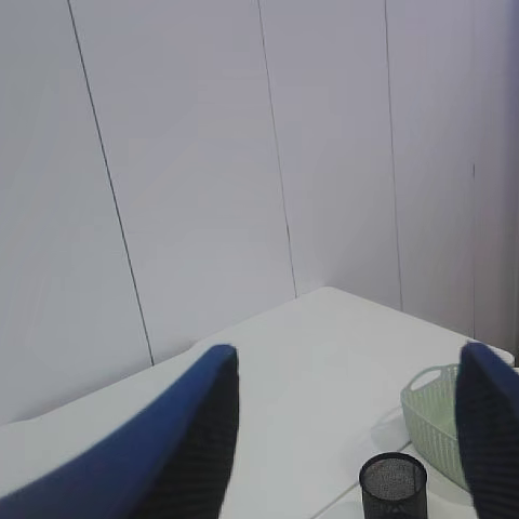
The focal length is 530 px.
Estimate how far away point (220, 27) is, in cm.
112.8
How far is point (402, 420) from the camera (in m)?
0.91
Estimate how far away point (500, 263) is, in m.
2.06
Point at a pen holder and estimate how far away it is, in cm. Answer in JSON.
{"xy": [393, 490], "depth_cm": 67.7}
